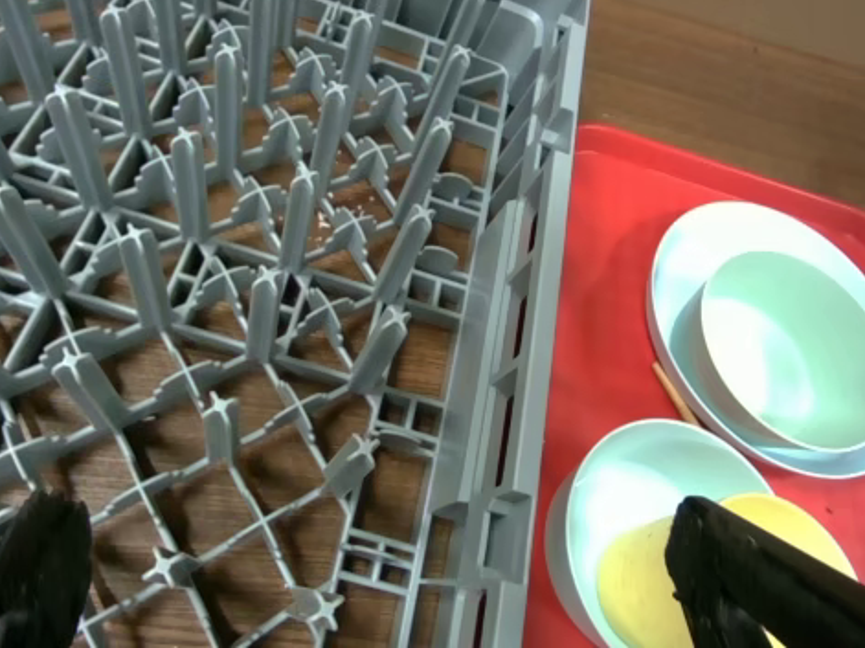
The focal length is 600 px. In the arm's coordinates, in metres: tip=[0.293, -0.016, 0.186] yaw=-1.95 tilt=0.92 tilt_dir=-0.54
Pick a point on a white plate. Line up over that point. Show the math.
White plate: at (724, 228)
Spot straight below the gripper: (289, 574)
Error right in the picture ~ 0.277 m
Error up in the picture ~ 0.222 m
Picture right, in the arm's axes = (cos(yaw), sin(yaw)) = (cos(-1.95), sin(-1.95)) = (-0.370, -0.929)
Picture up, in the arm's axes = (-sin(yaw), cos(yaw)) = (0.929, -0.370)
Move = error right * picture right + error up * picture up = 0.277 * (-0.370, -0.929) + 0.222 * (0.929, -0.370) = (0.104, -0.339) m
Goal = tip + move = (0.293, -0.016) + (0.104, -0.339) = (0.397, -0.355) m
Length of the move = sqrt(0.104**2 + (-0.339)**2) = 0.355 m
Already lined up (within 0.02 m)? 0.355 >= 0.02, so no
